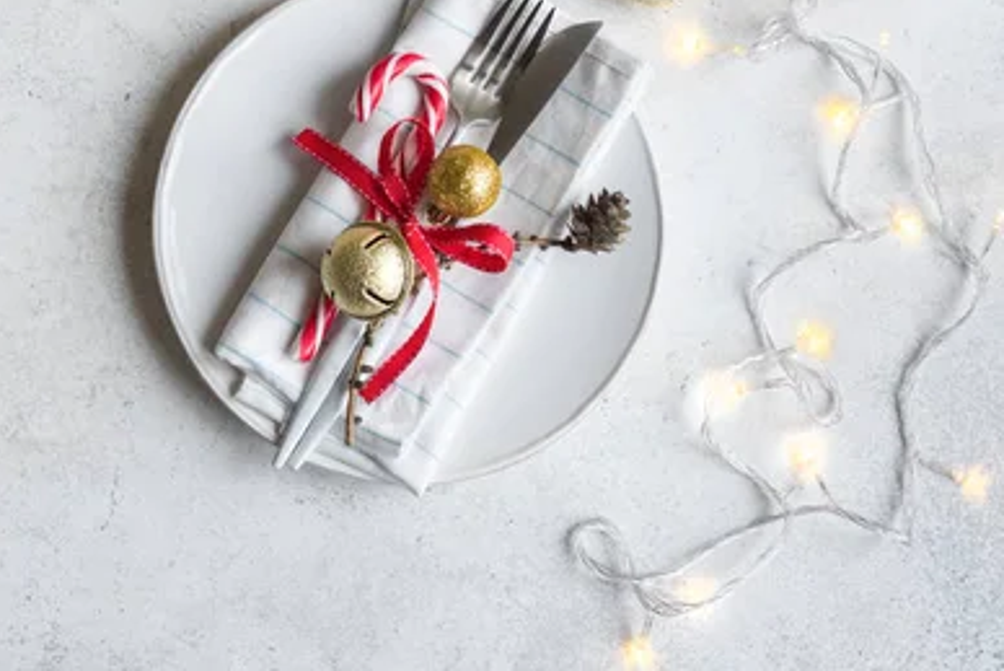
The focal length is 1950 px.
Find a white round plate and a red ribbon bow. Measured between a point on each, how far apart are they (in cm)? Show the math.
White round plate: at (267, 182), depth ≈ 89.8 cm
Red ribbon bow: at (417, 237), depth ≈ 85.1 cm
Offset across the image ≈ 6.8 cm
Depth offset = 89.8 - 85.1 = 4.7 cm
Total distance = sqrt(offset across the image^2 + depth offset^2) = sqrt(6.8^2 + 4.7^2) = 8.3 cm
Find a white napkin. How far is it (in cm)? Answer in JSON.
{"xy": [467, 294], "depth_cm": 86.9}
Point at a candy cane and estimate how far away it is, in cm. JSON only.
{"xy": [404, 151], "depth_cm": 87.1}
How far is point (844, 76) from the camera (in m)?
0.940
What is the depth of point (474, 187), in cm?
83.6
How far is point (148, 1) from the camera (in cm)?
94.1
